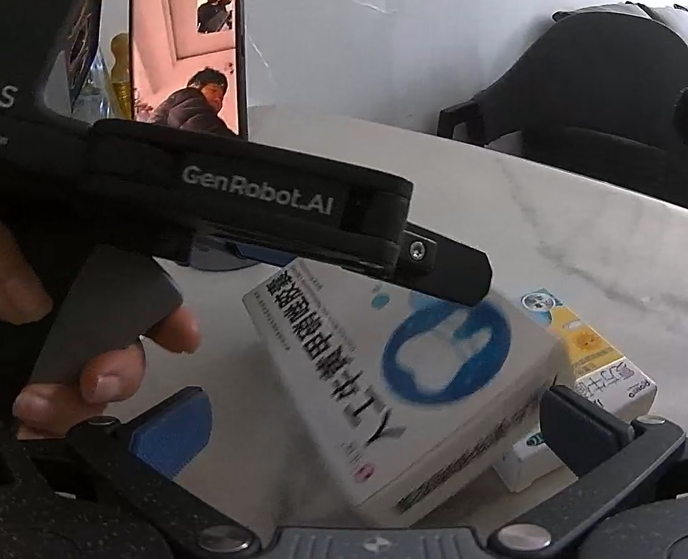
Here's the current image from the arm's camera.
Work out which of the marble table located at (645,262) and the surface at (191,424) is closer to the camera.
The surface at (191,424).
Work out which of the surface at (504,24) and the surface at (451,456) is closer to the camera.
The surface at (451,456).
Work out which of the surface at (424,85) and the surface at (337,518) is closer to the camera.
The surface at (337,518).
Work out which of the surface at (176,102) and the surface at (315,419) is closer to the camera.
The surface at (315,419).
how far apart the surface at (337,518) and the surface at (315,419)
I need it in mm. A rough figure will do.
39 millimeters.
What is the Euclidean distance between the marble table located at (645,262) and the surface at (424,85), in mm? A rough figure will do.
707 millimeters.
